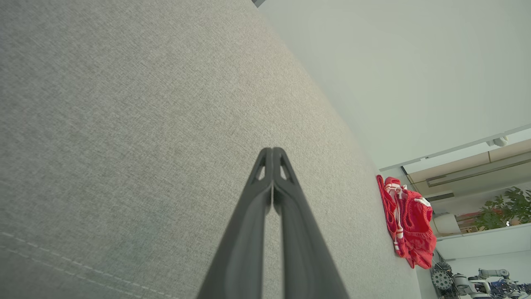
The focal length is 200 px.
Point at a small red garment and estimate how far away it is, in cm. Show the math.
Location: (406, 207)
Endpoints: (402, 186), (420, 265)
Apparent span = √((420 − 402)² + (265 − 186)²) = 81 px
Actual span ≈ 19.6 cm
Depth = focal length × actual span ÷ apparent span = 200 × 19.6 ÷ 81 = 48.4 cm
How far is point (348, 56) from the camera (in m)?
0.676
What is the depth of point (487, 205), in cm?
285.8
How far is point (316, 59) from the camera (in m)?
0.707
